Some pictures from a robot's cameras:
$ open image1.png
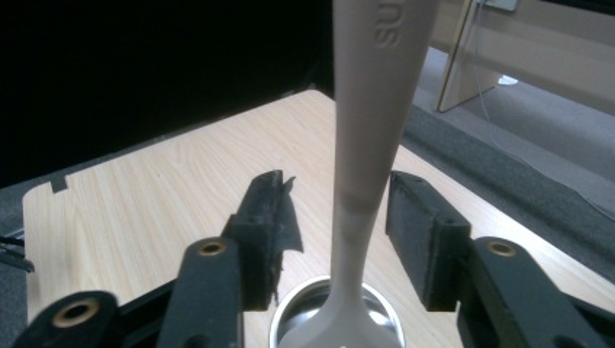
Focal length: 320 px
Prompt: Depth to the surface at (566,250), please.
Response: About 132.0 cm

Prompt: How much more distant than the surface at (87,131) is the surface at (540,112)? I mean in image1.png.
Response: About 135.6 cm

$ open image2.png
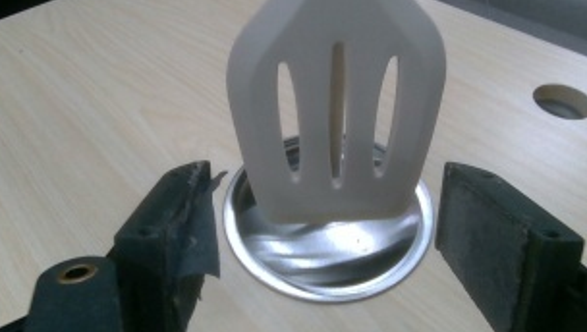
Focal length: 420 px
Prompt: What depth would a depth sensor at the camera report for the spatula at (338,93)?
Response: About 14.6 cm

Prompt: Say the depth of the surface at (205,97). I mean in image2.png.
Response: About 39.3 cm

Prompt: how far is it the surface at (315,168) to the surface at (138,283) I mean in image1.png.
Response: About 31.7 cm

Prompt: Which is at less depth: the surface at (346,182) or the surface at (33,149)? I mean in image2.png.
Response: The surface at (346,182)

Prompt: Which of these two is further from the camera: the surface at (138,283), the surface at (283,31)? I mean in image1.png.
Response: The surface at (283,31)

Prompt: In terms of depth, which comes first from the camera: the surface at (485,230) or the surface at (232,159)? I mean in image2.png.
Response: The surface at (485,230)

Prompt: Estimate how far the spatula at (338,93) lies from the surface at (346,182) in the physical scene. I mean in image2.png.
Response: About 3.8 cm

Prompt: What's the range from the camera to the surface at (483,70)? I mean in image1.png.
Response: About 209.9 cm

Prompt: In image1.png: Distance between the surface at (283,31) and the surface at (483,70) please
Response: About 176.2 cm

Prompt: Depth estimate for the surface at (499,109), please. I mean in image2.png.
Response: About 37.1 cm

